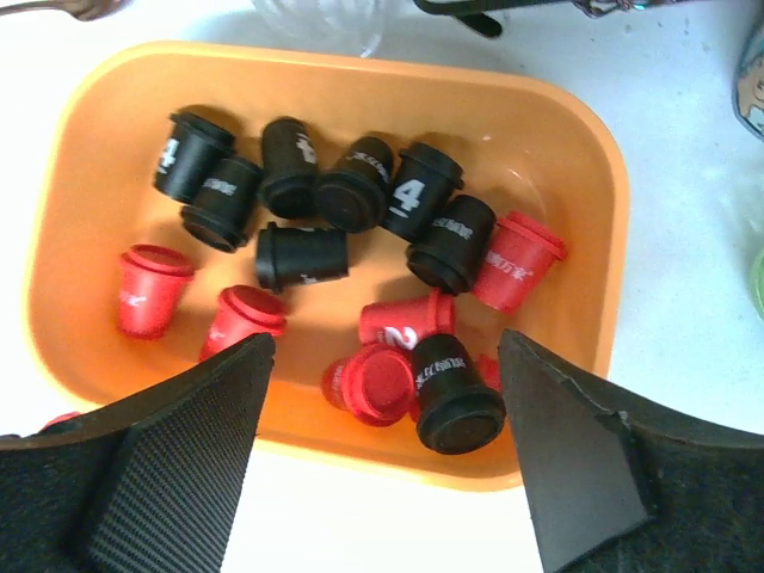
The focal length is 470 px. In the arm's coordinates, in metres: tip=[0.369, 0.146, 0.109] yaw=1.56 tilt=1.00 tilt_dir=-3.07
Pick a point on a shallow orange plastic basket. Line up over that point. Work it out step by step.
Shallow orange plastic basket: at (531, 148)
Going straight down, the gripper lands at: (390, 346)
Gap right in the picture ≈ 0.066 m
Gap up in the picture ≈ 0.092 m
Picture right, in the arm's axes = (cos(yaw), sin(yaw)) = (cos(1.56), sin(1.56)) = (0.011, 1.000)
Picture up, in the arm's axes = (-sin(yaw), cos(yaw)) = (-1.000, 0.011)
Move = gap right · picture right + gap up · picture up = 0.066 · (0.011, 1.000) + 0.092 · (-1.000, 0.011) = (-0.091, 0.067) m
New position = tip + move = (0.369, 0.146) + (-0.091, 0.067) = (0.278, 0.213) m
Distance to move = √((-0.091)² + 0.067²) = 0.113 m
Lined up already (within 0.02 m)? 0.113 ≥ 0.02, so no
